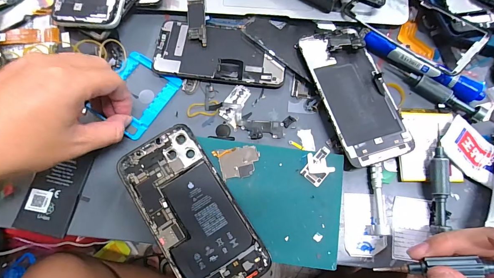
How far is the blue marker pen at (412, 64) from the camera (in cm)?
29.8
